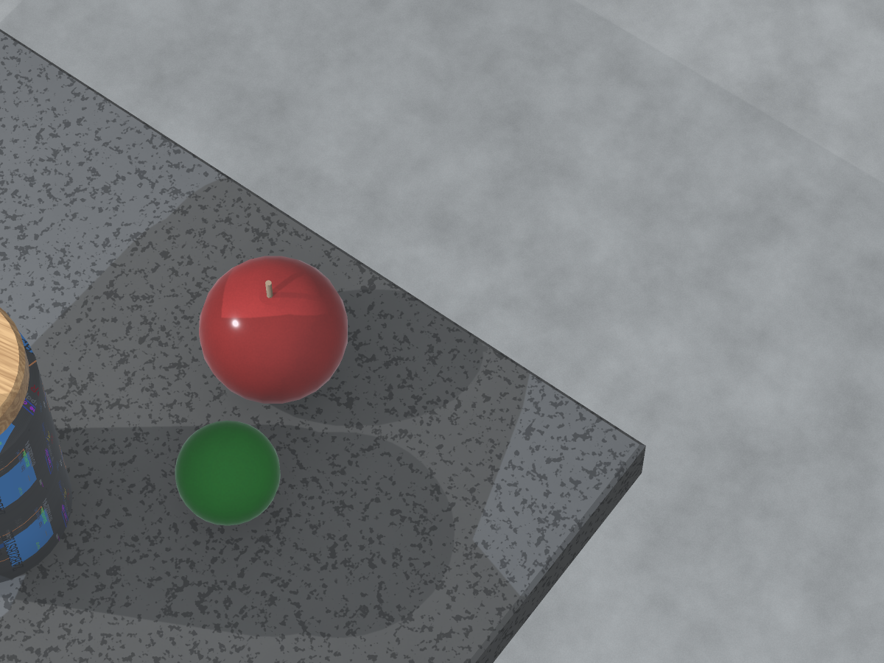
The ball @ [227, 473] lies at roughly 104.3 cm from the camera.
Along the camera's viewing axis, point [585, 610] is 183.9 cm out.
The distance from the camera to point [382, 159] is 202.2 cm.
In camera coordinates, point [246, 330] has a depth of 106.1 cm.
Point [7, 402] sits 96.3 cm from the camera.
